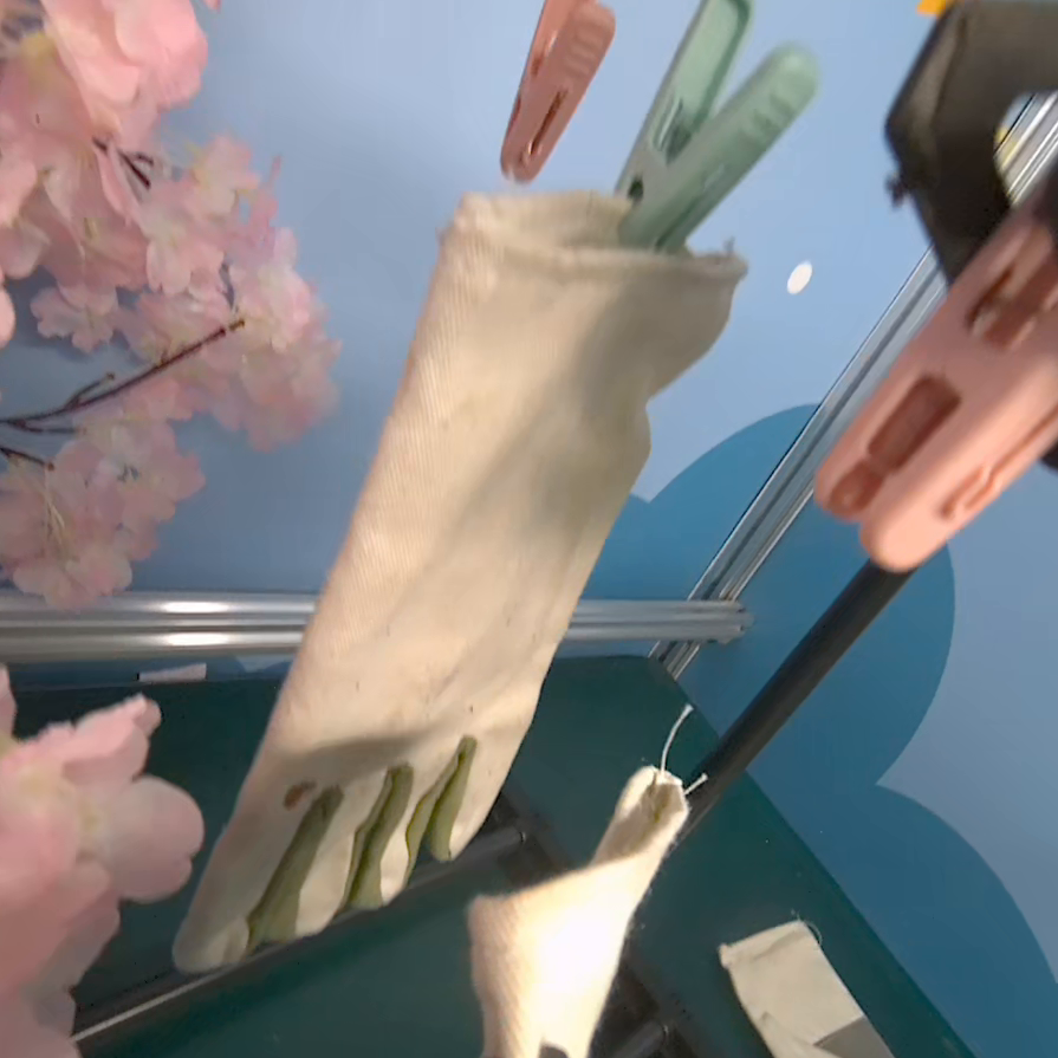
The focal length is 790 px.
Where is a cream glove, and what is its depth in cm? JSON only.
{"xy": [565, 324], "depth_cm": 14.9}
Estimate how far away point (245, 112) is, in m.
0.368
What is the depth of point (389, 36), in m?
0.382
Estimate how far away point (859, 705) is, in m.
0.809
